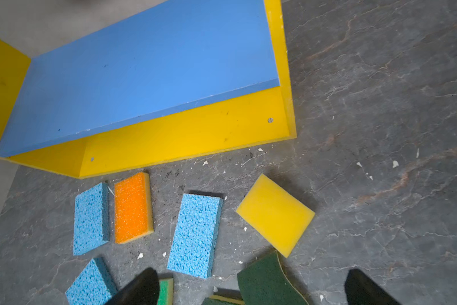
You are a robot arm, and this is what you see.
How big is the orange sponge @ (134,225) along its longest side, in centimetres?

11.5 cm

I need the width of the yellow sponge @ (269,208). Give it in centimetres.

6.8 cm

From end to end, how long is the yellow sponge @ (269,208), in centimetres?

9.6 cm

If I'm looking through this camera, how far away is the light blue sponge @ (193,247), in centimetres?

31.8 cm

